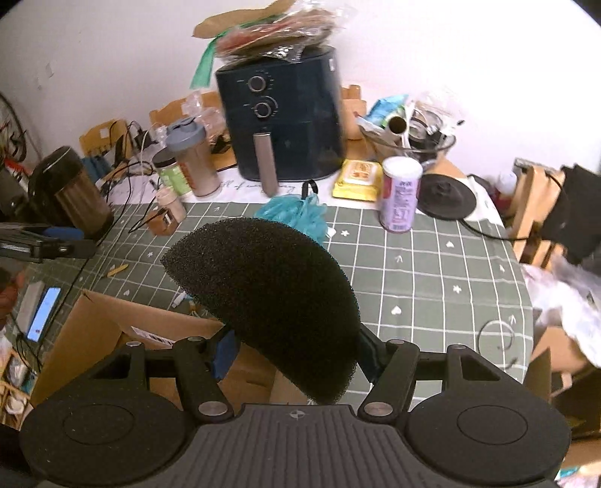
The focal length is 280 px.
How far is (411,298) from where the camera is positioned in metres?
0.393

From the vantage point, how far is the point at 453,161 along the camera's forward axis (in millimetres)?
791

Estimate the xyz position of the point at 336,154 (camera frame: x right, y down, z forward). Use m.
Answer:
(0.090, -0.237, 0.595)

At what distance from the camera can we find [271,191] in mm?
564

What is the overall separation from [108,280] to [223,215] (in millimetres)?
298

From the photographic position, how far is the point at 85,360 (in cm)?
26.1

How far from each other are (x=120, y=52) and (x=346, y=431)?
136.5 centimetres

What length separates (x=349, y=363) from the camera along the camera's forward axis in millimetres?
117

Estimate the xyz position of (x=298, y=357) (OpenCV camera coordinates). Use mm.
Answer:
(1, 38, 107)

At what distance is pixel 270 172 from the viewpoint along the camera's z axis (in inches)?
21.08

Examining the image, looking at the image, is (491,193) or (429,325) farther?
(491,193)

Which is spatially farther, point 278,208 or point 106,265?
point 106,265

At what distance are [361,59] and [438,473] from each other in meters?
0.884

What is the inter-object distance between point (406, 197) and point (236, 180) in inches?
16.70

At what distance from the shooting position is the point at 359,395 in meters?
0.316

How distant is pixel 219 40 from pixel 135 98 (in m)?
0.849

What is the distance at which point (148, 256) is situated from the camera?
0.540 metres

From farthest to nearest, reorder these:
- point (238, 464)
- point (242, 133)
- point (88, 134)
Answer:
point (88, 134)
point (242, 133)
point (238, 464)

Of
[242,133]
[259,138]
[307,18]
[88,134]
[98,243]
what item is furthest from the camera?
[88,134]

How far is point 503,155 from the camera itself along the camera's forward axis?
27.49 inches

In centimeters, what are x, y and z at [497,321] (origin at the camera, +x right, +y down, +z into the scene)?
(30.2, 9.1, 33.8)

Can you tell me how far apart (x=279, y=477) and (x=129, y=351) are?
6.4cm
